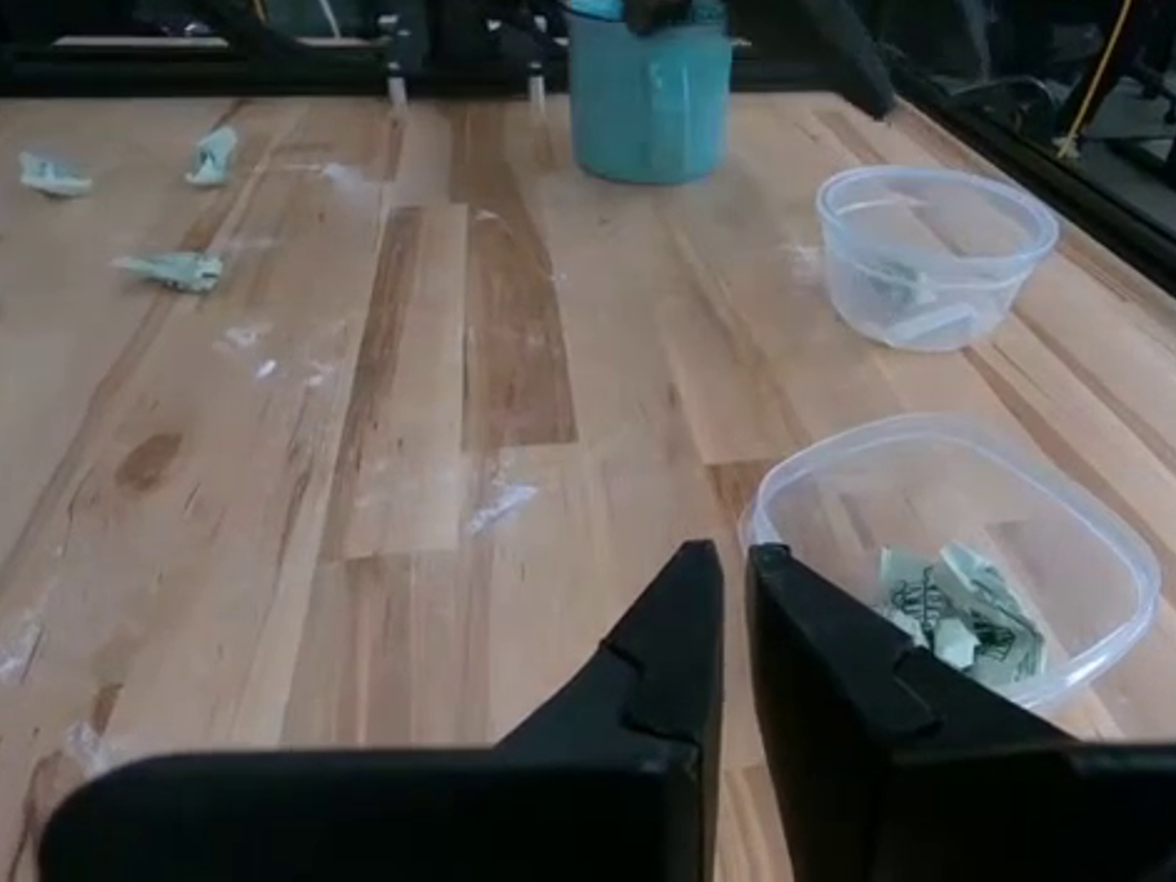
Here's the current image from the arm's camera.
To bring the container near <937, 233> to the teal mug near <647, 83>, is the motion to the right or to the left in the image?
1) left 2) right
Answer: 1
Is the width of the container near <937, 233> smaller than 10cm?
1) Yes 2) No
Answer: 1
With respect to the picture, does the teal mug near <647, 83> head down or up to reach the container near <937, 233>?
1) down 2) up
Answer: 1
